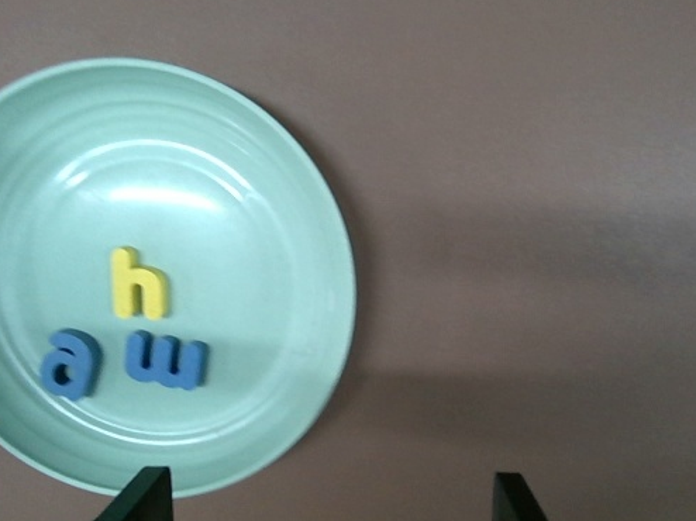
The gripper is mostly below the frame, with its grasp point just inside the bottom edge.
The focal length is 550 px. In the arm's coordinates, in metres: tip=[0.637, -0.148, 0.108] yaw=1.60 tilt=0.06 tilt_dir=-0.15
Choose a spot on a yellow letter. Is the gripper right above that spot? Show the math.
Yellow letter: at (140, 286)
Spot straight below the gripper: (349, 383)
Gap right in the picture ≈ -0.099 m
Gap up in the picture ≈ 0.053 m
Picture right, in the arm's axes = (cos(yaw), sin(yaw)) = (cos(1.60), sin(1.60)) = (-0.029, 1.000)
Picture up, in the arm's axes = (-sin(yaw), cos(yaw)) = (-1.000, -0.029)
Move = gap right × picture right + gap up × picture up = -0.099 × (-0.029, 1.000) + 0.053 × (-1.000, -0.029) = (-0.050, -0.101) m
Goal = tip + move = (0.637, -0.148) + (-0.050, -0.101) = (0.587, -0.249) m
Length of the move = √((-0.050)² + (-0.101)²) = 0.113 m
Lined up (within 0.02 m)? 0.113 ≥ 0.02, so no
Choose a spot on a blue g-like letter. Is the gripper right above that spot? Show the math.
Blue g-like letter: at (71, 366)
Spot straight below the gripper: (349, 383)
Gap right in the picture ≈ -0.137 m
Gap up in the picture ≈ 0.014 m
Picture right, in the arm's axes = (cos(yaw), sin(yaw)) = (cos(1.60), sin(1.60)) = (-0.029, 1.000)
Picture up, in the arm's axes = (-sin(yaw), cos(yaw)) = (-1.000, -0.029)
Move = gap right × picture right + gap up × picture up = -0.137 × (-0.029, 1.000) + 0.014 × (-1.000, -0.029) = (-0.010, -0.137) m
Goal = tip + move = (0.637, -0.148) + (-0.010, -0.137) = (0.627, -0.285) m
Length of the move = √((-0.010)² + (-0.137)²) = 0.137 m
Lined up (within 0.02 m)? 0.137 ≥ 0.02, so no
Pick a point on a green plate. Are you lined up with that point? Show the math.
Green plate: at (96, 158)
Spot straight below the gripper: (349, 383)
Gap right in the picture ≈ -0.115 m
Gap up in the picture ≈ 0.113 m
Picture right, in the arm's axes = (cos(yaw), sin(yaw)) = (cos(1.60), sin(1.60)) = (-0.029, 1.000)
Picture up, in the arm's axes = (-sin(yaw), cos(yaw)) = (-1.000, -0.029)
Move = gap right × picture right + gap up × picture up = -0.115 × (-0.029, 1.000) + 0.113 × (-1.000, -0.029) = (-0.110, -0.118) m
Goal = tip + move = (0.637, -0.148) + (-0.110, -0.118) = (0.527, -0.266) m
Length of the move = √((-0.110)² + (-0.118)²) = 0.161 m
Lined up (within 0.02 m)? 0.161 ≥ 0.02, so no
